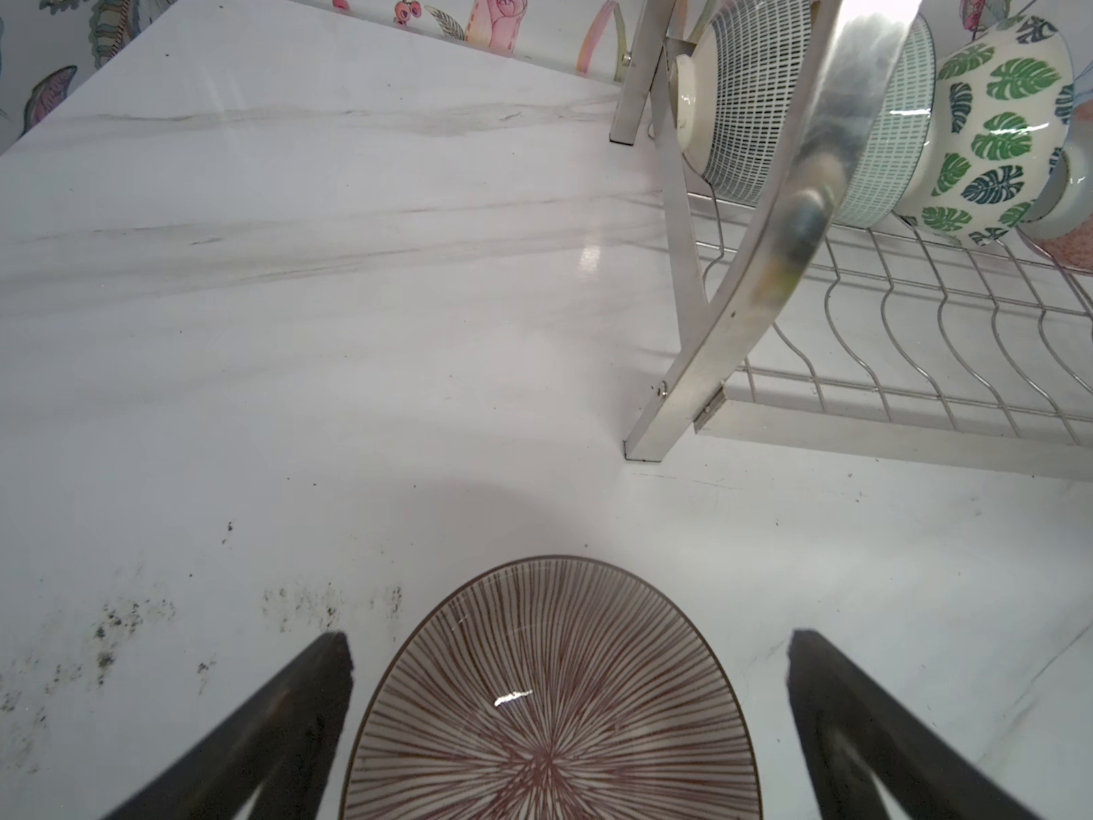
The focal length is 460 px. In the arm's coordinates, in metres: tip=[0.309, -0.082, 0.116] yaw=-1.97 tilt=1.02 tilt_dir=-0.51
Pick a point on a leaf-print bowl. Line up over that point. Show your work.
Leaf-print bowl: pixel (998, 126)
Where the gripper would land: (524, 681)
Error right in the picture: about 0.245 m
Error up in the picture: about 0.245 m
Picture right, in the arm's axes = (cos(yaw), sin(yaw)) = (cos(-1.97), sin(-1.97)) = (-0.389, -0.921)
Picture up, in the arm's axes = (-sin(yaw), cos(yaw)) = (0.921, -0.389)
Move = error right * picture right + error up * picture up = 0.245 * (-0.389, -0.921) + 0.245 * (0.921, -0.389) = (0.130, -0.321) m
Goal = tip + move = (0.309, -0.082) + (0.130, -0.321) = (0.439, -0.403) m
Distance to move = sqrt(0.130^2 + (-0.321)^2) = 0.346 m
Already lined up (within 0.02 m)? 0.346 >= 0.02, so no
